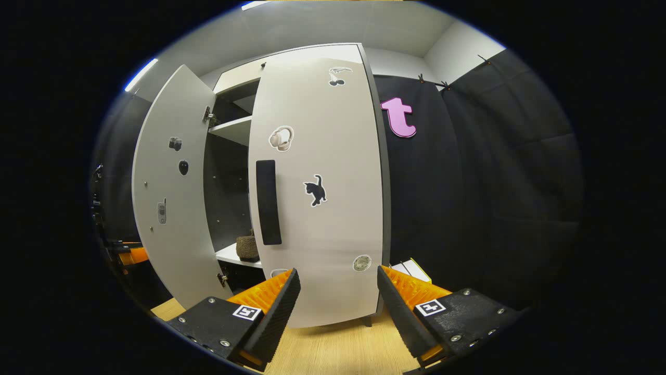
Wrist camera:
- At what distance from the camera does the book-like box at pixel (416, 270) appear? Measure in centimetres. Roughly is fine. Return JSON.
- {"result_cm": 45}
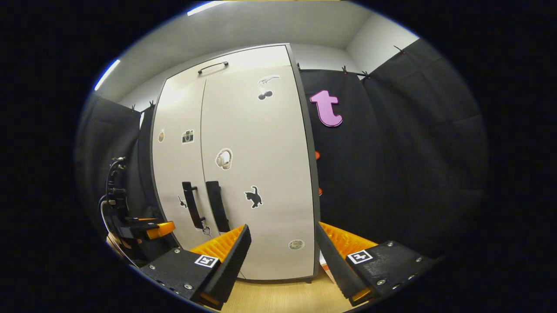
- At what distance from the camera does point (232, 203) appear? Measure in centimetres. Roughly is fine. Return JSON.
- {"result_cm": 35}
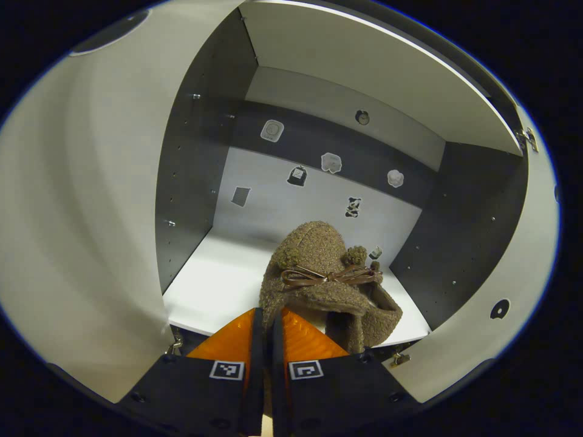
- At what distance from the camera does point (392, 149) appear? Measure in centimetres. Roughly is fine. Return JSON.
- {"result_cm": 37}
